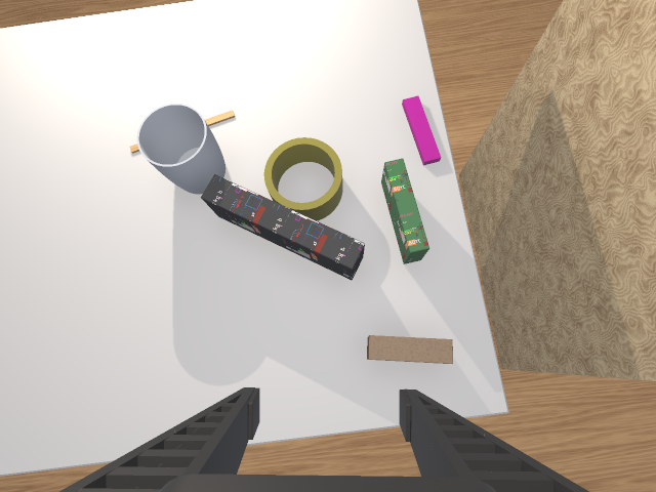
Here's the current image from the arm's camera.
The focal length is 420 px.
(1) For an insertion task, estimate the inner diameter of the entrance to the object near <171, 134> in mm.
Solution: 74
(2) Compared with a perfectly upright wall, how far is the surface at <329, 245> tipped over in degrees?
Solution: 90
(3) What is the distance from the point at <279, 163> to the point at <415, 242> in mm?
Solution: 195
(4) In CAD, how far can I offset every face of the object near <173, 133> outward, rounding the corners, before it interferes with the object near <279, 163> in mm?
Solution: 60
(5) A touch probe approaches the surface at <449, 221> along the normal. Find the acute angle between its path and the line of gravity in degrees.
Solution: 0
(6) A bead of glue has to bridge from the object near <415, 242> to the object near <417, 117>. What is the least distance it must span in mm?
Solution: 38
